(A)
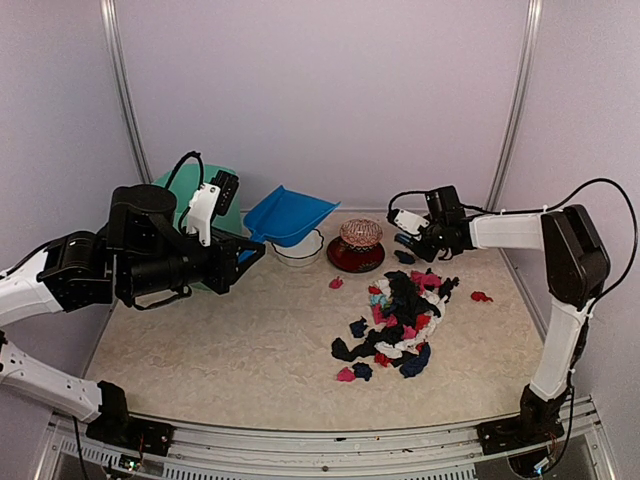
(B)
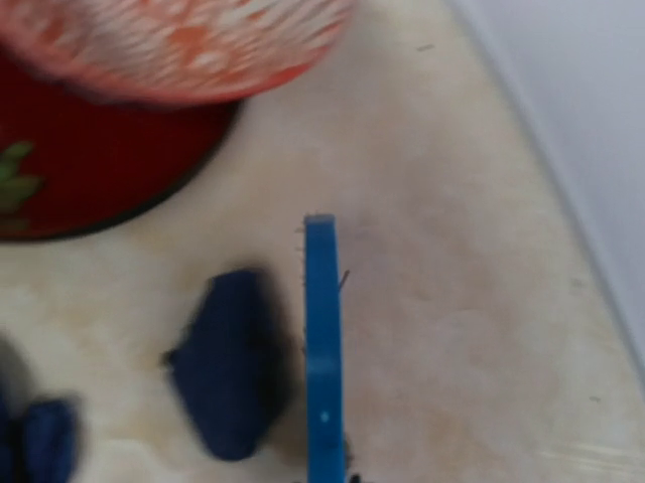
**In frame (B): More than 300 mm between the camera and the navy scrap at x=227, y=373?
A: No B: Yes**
A: No

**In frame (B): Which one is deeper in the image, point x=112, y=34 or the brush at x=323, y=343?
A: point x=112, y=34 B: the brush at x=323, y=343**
A: point x=112, y=34

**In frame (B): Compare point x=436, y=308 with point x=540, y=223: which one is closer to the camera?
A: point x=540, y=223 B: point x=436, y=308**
B: point x=436, y=308

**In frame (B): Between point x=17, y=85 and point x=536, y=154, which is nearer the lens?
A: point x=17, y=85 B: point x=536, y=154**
A: point x=17, y=85

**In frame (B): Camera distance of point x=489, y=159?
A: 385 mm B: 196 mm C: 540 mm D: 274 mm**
D: 274 mm

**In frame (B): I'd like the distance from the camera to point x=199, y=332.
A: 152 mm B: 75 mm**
A: 152 mm

